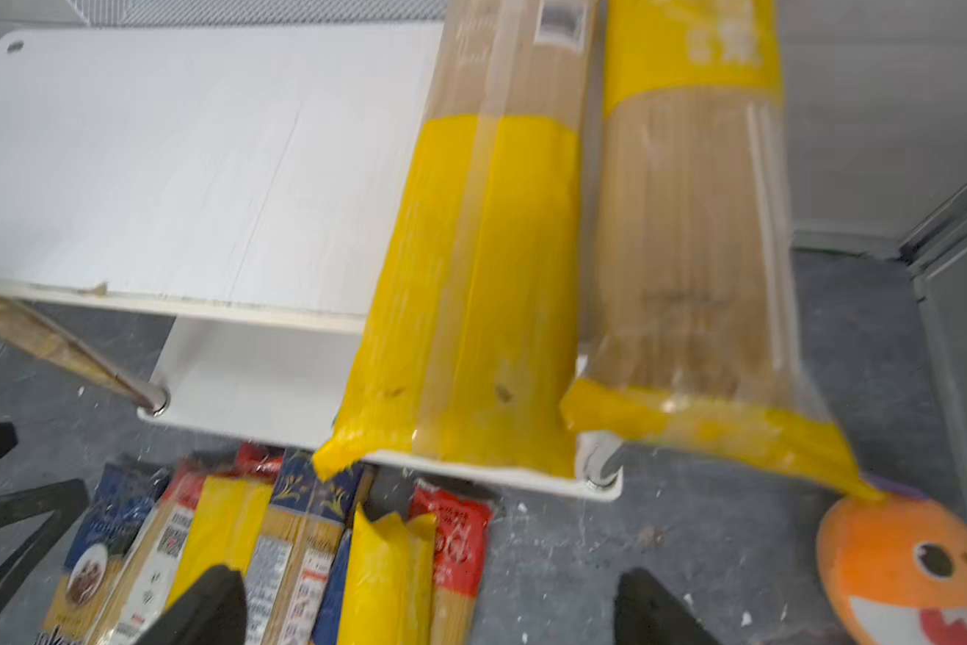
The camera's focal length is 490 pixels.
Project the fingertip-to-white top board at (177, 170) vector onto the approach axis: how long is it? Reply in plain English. 22.3 cm forward.
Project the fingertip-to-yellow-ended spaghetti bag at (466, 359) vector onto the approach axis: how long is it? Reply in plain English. 8.6 cm forward.
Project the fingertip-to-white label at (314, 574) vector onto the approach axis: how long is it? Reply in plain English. 23.1 cm forward.
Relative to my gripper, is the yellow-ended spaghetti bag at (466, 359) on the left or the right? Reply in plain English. From what I can see, right.
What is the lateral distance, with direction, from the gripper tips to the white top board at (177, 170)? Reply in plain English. Approximately 13.9 cm to the left.
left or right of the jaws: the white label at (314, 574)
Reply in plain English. For the white label at (314, 574), it's left.
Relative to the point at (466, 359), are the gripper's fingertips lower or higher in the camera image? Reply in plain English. The gripper's fingertips are lower in the camera image.
